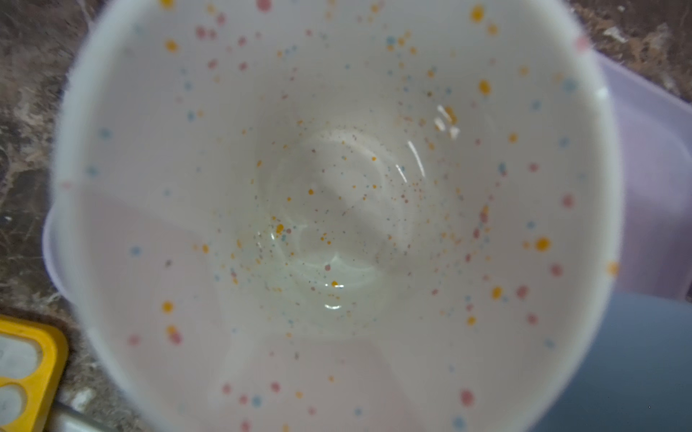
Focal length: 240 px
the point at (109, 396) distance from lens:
0.130 m
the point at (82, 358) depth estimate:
0.129 m
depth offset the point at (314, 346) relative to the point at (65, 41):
-0.059 m
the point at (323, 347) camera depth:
0.068 m
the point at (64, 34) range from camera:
0.129 m
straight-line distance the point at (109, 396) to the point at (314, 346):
0.143 m
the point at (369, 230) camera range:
0.119 m
